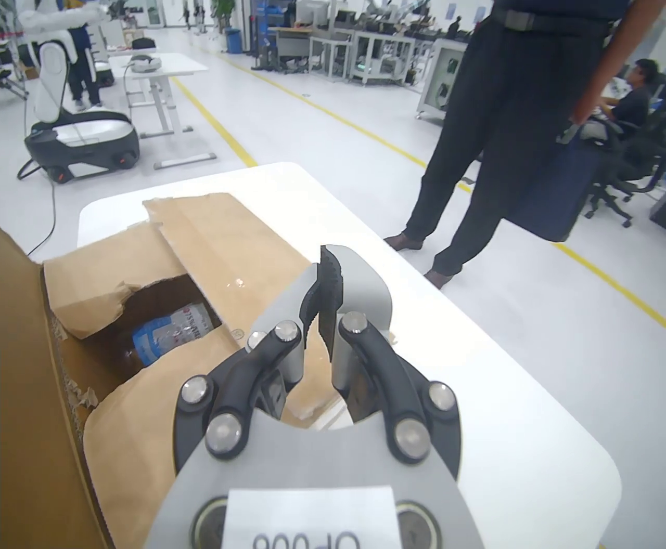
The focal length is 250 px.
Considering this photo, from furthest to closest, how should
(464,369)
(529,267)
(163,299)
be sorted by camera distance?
1. (529,267)
2. (464,369)
3. (163,299)

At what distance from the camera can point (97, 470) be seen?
140mm

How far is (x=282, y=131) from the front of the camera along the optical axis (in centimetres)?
246.9

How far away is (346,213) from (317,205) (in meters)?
0.080

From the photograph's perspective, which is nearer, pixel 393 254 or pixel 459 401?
pixel 459 401

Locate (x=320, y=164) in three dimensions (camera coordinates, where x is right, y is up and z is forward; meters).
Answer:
(-0.029, 0.837, 2.064)

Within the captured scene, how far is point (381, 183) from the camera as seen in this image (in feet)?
6.265

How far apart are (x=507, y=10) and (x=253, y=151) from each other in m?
1.908

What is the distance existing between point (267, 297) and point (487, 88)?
98.3cm

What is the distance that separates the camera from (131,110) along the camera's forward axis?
8.571ft

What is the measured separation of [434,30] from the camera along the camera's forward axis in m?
4.225

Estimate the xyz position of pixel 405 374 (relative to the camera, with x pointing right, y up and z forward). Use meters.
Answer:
(0.024, -0.032, 0.071)

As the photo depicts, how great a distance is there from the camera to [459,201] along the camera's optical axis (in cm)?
182.0

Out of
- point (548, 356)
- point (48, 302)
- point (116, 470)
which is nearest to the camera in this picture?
point (116, 470)

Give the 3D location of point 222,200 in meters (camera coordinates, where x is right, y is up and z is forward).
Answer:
(-0.140, 0.089, 0.346)

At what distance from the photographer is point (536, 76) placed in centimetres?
63.9

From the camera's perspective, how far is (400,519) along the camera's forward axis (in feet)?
0.150

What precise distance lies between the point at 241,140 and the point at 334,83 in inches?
107.19

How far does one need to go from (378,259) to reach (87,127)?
7.058ft

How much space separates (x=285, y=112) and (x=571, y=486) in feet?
11.250

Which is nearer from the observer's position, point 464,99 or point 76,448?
point 76,448

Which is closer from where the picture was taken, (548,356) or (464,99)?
(464,99)

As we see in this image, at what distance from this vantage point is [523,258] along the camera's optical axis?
1452mm
